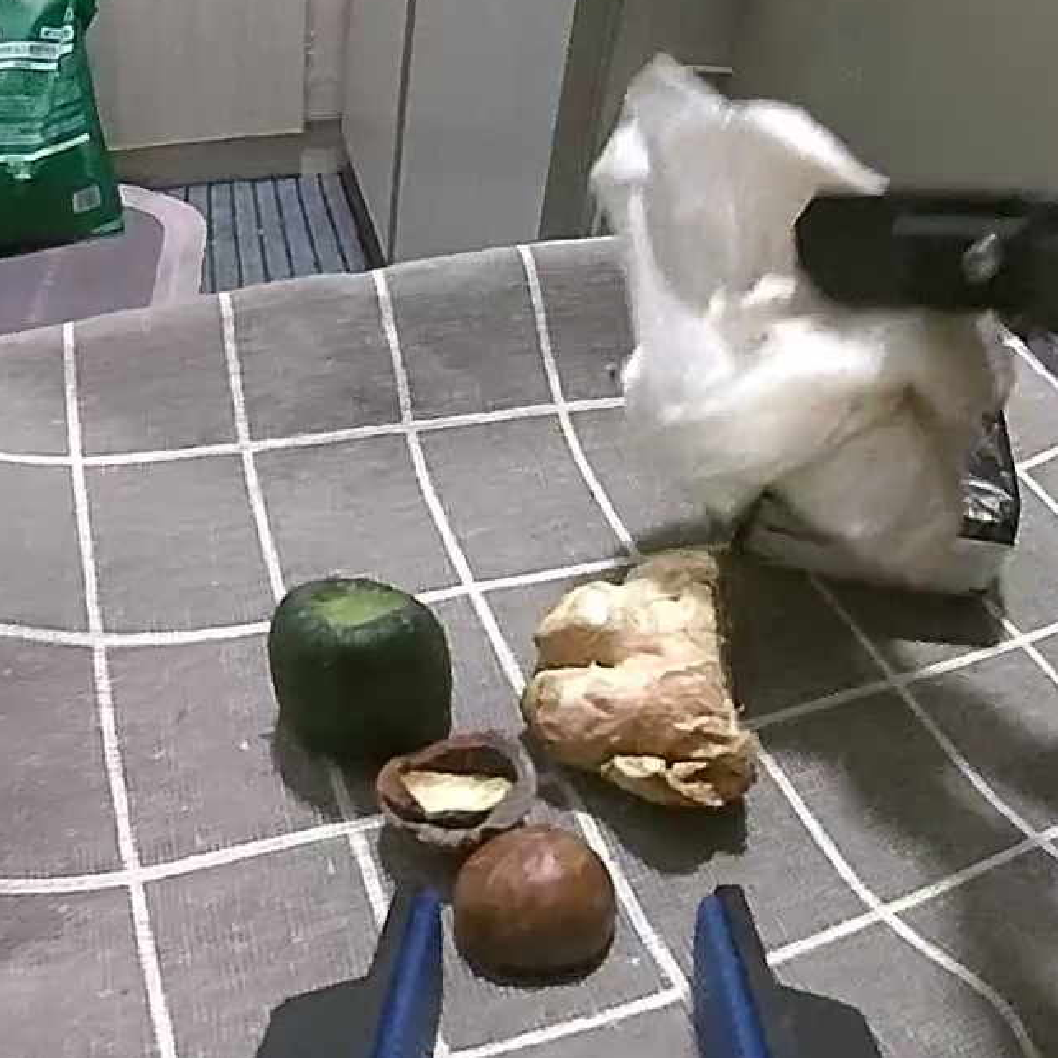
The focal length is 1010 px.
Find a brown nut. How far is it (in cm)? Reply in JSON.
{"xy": [535, 902], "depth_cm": 12.3}
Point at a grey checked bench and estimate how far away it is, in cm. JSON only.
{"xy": [50, 556], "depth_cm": 15.2}
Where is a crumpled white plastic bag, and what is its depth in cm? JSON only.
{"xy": [782, 359], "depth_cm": 14.6}
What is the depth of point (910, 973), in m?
0.12
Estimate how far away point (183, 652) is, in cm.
15.5
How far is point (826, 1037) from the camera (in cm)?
9.0
